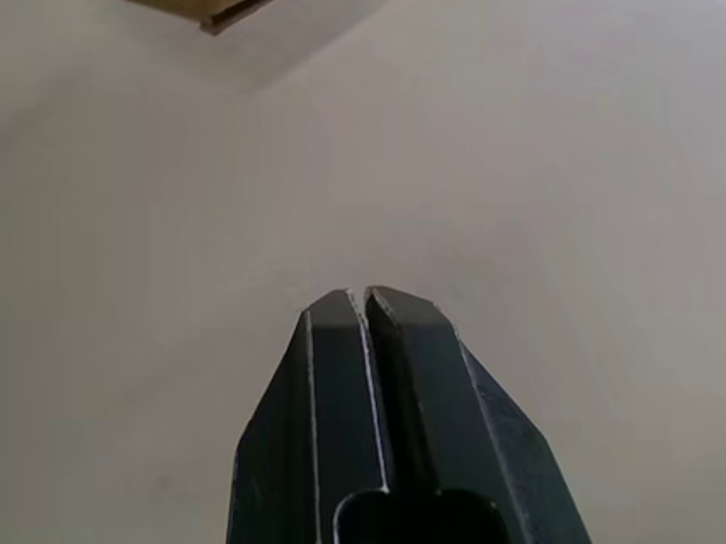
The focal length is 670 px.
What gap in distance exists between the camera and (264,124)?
22.5cm

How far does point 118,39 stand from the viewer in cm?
25.6

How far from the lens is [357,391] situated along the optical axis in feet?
0.229

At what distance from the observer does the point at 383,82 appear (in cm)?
23.2

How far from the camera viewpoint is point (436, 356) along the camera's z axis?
75mm

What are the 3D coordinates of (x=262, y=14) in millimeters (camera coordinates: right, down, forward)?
(-40, -100, 258)

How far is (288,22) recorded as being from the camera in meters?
0.254

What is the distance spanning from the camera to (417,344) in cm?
7.6

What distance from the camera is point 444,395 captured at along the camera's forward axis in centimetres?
7.0

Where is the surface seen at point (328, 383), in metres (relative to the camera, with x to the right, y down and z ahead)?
(-0.004, 0.012, 0.070)

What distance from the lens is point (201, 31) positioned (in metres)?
0.255
